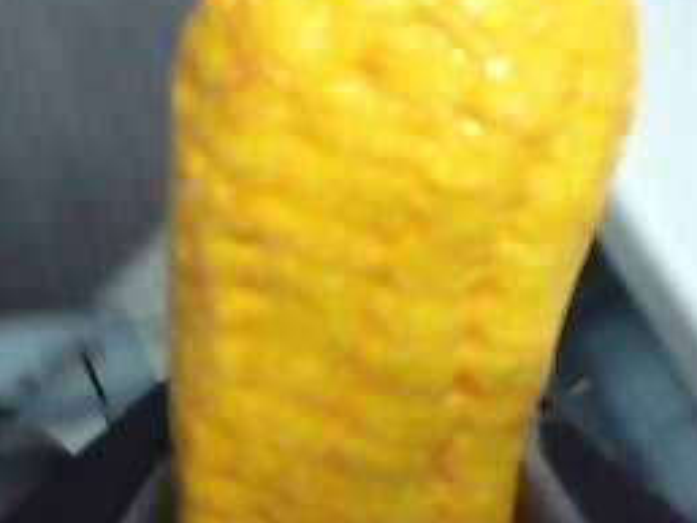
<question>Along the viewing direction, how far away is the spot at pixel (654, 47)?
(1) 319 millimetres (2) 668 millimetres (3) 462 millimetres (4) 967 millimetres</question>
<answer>1</answer>
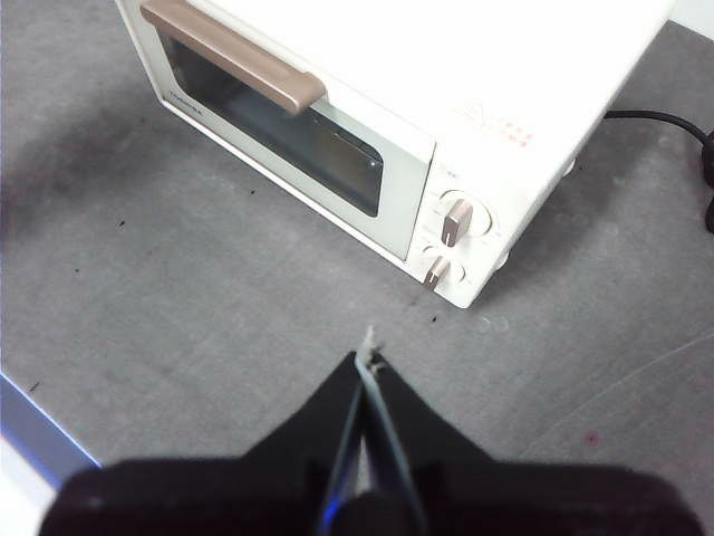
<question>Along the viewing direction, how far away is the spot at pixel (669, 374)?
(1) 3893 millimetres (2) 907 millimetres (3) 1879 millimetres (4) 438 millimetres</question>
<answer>4</answer>
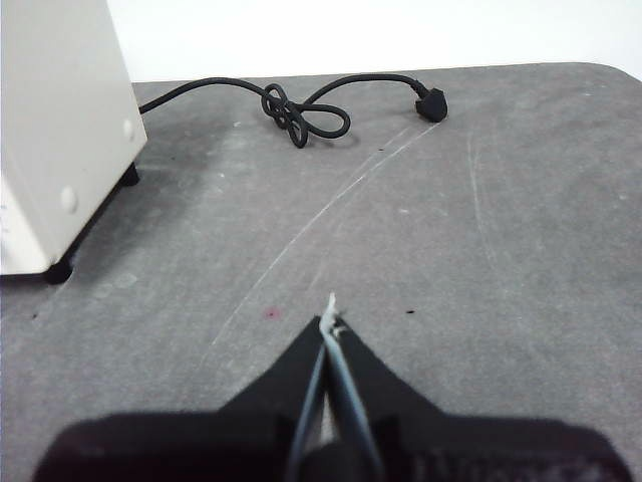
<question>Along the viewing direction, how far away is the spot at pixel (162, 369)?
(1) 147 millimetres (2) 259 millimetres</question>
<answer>2</answer>
